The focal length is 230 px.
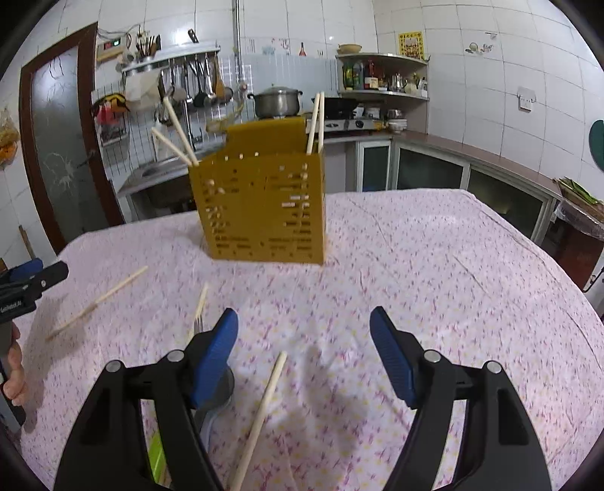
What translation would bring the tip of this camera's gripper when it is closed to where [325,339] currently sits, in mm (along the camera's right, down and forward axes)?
(19, 41, 59)

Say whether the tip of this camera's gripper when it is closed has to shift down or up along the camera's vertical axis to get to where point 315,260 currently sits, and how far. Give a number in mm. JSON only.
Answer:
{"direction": "up", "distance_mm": 22}

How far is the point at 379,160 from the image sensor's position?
132.8 centimetres

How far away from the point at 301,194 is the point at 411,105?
195.9 centimetres

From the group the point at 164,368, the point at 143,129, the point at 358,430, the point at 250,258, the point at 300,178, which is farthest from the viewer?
the point at 143,129

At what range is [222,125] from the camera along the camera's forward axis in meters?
1.216

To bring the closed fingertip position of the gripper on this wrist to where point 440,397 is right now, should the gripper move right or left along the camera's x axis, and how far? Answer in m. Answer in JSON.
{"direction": "right", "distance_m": 0.040}

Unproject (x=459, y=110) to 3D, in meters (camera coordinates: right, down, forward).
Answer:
(1.172, -1.025, 1.214)

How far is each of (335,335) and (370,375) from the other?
0.159 ft

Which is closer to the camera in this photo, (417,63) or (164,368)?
(164,368)

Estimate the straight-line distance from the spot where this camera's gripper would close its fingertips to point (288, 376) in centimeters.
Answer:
7.1

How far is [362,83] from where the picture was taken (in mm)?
1422

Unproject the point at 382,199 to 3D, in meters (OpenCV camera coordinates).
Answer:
(0.150, -0.091, 0.414)

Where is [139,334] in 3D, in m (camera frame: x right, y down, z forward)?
(-0.172, 0.091, 0.189)

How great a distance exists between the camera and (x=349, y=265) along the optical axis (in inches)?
10.58

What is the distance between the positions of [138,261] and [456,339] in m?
0.419

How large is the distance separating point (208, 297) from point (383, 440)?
21.6cm

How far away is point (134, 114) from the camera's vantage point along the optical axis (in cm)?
91.5

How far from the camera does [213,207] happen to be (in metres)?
0.255

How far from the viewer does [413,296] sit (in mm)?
218

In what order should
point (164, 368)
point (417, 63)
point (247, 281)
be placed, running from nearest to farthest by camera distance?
point (164, 368)
point (247, 281)
point (417, 63)

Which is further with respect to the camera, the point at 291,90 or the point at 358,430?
the point at 291,90

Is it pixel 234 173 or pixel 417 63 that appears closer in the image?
pixel 234 173

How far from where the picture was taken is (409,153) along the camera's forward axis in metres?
1.246

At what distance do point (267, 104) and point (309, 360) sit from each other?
120.0cm

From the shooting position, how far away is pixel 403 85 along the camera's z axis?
4.322ft

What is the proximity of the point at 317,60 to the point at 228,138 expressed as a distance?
166.6 centimetres
